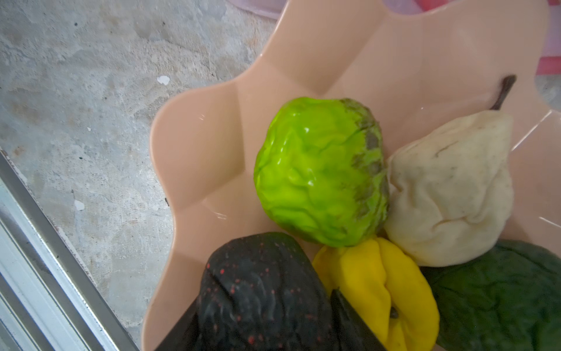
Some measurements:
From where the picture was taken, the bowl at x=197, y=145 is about 4 inches away.
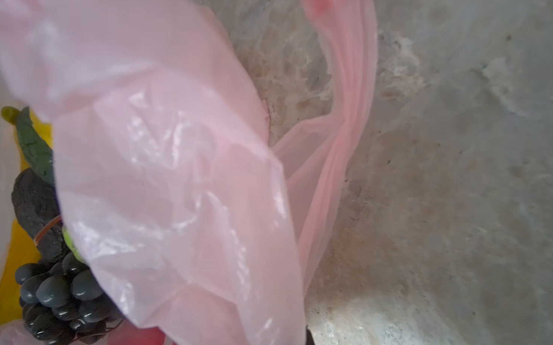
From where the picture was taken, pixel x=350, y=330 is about 5 inches away.
